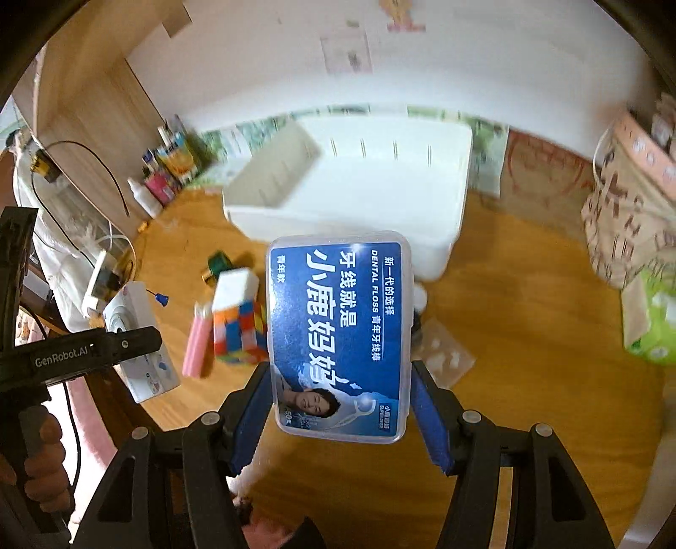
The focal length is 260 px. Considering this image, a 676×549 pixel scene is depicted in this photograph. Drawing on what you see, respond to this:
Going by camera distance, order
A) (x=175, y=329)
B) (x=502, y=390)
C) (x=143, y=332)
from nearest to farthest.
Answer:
(x=143, y=332) < (x=502, y=390) < (x=175, y=329)

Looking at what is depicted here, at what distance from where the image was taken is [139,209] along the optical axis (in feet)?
1.651

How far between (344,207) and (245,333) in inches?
9.07

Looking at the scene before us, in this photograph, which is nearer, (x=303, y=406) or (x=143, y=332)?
(x=303, y=406)

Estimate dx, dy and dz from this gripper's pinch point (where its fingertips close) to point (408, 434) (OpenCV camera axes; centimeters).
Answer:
(6.2, 9.4, 9.1)

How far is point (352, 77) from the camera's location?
28.7 centimetres

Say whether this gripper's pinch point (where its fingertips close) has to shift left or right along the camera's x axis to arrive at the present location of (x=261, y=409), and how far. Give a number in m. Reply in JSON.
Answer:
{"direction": "left", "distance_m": 0.031}

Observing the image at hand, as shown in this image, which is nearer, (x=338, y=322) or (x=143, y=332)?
(x=338, y=322)

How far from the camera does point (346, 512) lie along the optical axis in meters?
0.193

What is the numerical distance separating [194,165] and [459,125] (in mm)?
613

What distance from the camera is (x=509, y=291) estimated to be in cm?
25.9

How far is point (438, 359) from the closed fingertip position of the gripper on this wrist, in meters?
0.149

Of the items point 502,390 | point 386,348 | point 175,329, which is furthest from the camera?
point 175,329

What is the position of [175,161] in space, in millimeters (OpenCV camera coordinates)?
(-414, -341, 486)

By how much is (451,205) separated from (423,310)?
0.168 meters

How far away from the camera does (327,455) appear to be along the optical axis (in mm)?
226

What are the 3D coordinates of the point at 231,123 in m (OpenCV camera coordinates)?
(-0.242, -0.384, 0.438)

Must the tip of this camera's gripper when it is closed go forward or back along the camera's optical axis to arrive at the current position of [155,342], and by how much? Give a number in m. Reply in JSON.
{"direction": "forward", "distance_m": 0.021}

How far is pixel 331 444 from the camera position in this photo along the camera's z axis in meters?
0.231

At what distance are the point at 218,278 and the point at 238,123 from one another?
0.366m

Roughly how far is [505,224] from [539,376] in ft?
0.672

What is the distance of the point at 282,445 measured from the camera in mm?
239

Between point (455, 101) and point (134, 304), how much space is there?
17.11 inches

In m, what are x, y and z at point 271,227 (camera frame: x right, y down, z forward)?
(-0.088, -0.089, 0.310)

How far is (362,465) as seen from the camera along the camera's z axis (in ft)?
0.708

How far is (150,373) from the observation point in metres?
0.148

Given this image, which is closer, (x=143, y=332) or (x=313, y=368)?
(x=313, y=368)
